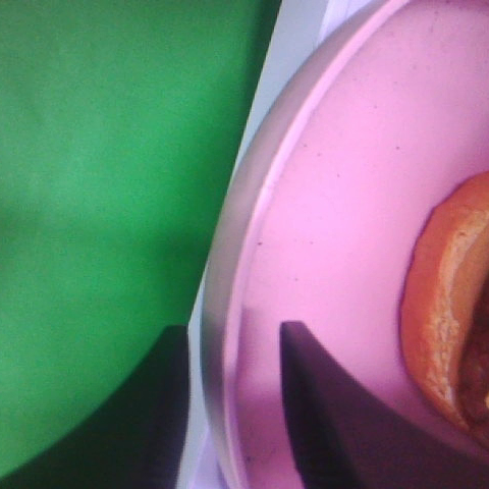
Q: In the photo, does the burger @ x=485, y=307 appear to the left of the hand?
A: no
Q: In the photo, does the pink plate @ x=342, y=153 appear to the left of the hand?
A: no
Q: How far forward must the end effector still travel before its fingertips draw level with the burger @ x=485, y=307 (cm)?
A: 5.4cm
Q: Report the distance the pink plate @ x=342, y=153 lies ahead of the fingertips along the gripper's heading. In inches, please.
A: 2.2in
